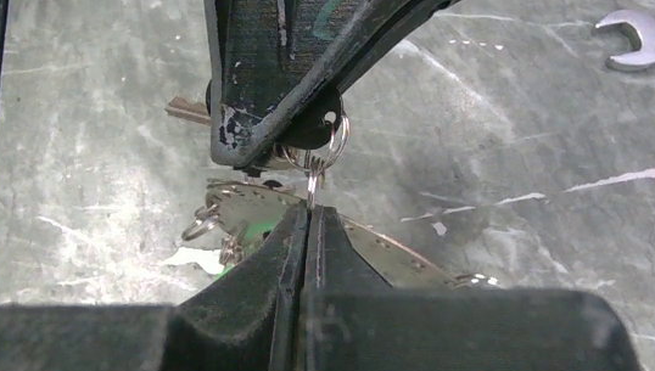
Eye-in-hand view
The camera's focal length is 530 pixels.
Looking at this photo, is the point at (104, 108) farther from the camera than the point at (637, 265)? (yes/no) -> Yes.
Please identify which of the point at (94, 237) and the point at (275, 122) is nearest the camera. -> point at (275, 122)
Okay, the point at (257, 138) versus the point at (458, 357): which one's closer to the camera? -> point at (458, 357)
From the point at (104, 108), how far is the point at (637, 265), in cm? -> 32.3
